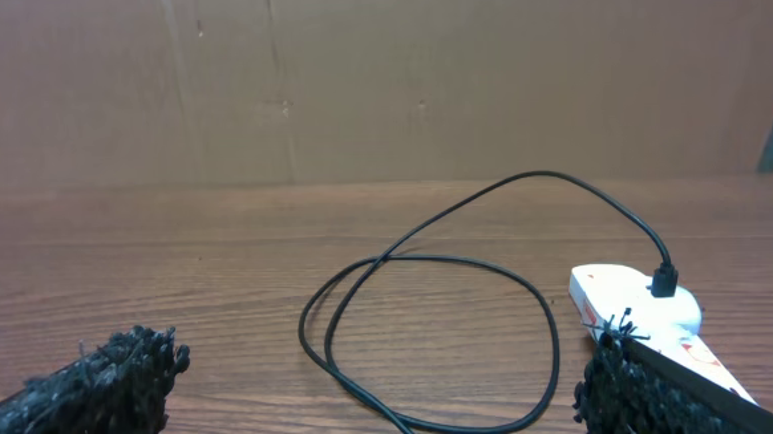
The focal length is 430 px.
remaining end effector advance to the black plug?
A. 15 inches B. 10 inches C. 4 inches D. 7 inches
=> D
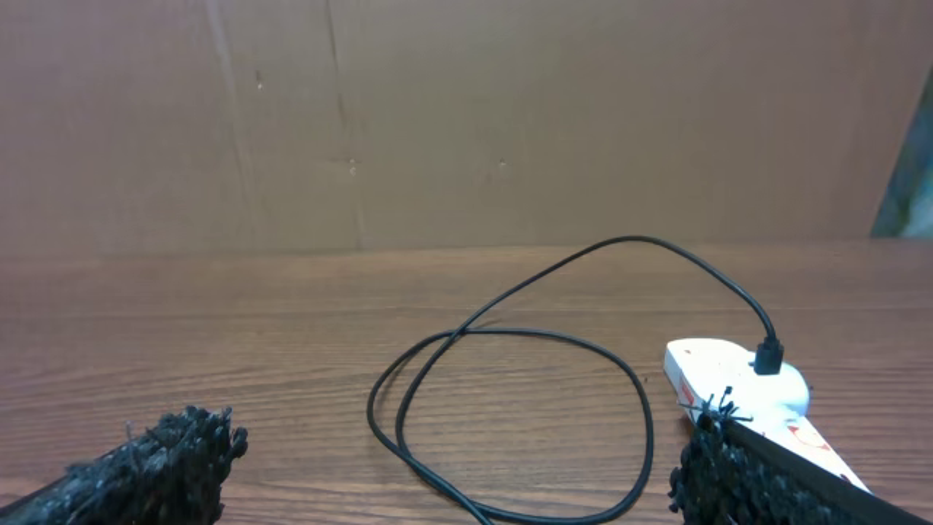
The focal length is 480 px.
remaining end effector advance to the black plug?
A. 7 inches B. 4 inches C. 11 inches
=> A
